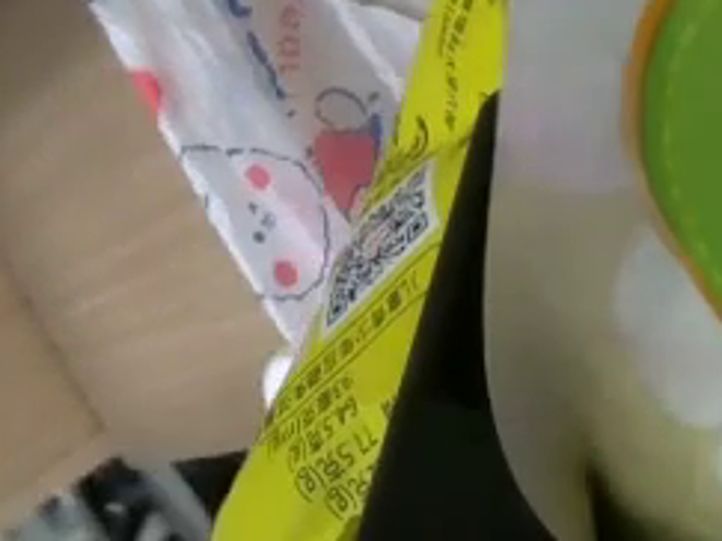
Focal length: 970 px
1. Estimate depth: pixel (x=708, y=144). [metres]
0.055
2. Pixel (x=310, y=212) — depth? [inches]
16.2
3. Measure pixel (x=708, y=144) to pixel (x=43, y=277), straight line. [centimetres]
70.8
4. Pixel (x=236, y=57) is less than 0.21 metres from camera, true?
no
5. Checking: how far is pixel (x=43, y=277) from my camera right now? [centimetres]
72.0
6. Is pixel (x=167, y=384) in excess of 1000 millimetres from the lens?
no
